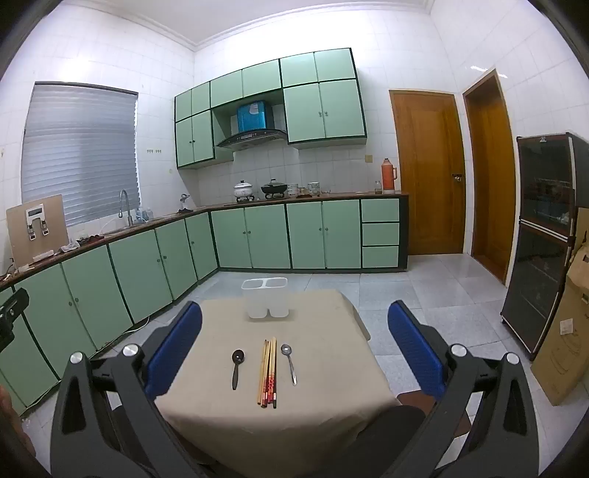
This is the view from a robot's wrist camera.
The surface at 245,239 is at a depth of 8.1 feet.
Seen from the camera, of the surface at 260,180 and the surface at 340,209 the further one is the surface at 260,180.
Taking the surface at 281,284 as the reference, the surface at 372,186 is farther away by 5.4 feet.
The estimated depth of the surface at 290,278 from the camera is 7.5 feet.
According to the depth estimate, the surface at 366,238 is 6.9 feet from the camera.
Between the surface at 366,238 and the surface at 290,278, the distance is 2.8 feet.
